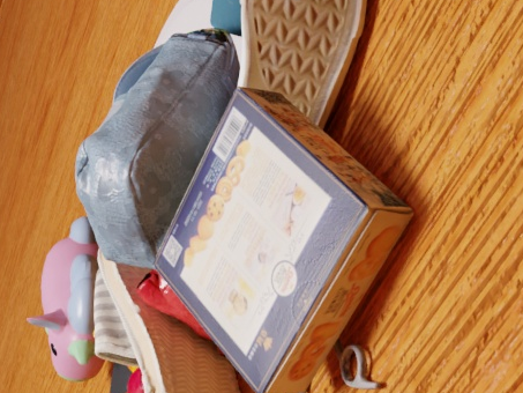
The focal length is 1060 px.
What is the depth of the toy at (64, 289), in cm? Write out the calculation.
Endpoints: (75, 220), (84, 381)
True size ≈ 18.3 cm
Apparent size = √((84 - 75)² + (381 - 220)²) = 161 px
Depth = focal length · true size / apparent size = 1060 · 18.3 / 161 = 120.5 cm
